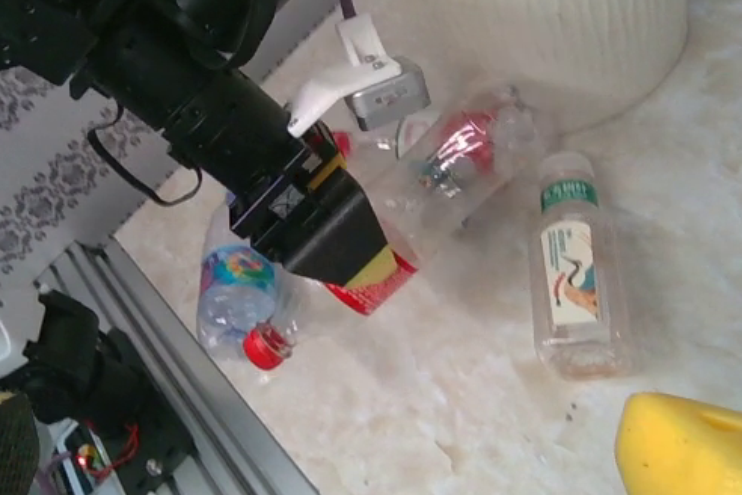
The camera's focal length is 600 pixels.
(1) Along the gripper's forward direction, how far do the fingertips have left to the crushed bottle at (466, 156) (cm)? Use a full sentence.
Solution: For the fingertips to be even with the crushed bottle at (466, 156), the arm must advance 36.4 cm.
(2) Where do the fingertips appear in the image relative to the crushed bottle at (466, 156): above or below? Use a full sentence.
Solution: The fingertips appear below the crushed bottle at (466, 156) in the image.
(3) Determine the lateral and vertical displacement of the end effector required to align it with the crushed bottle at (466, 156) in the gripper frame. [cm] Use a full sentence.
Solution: To line the gripper up with the crushed bottle at (466, 156) in its own frame, it should move 11.3 cm right and 9.9 cm down.
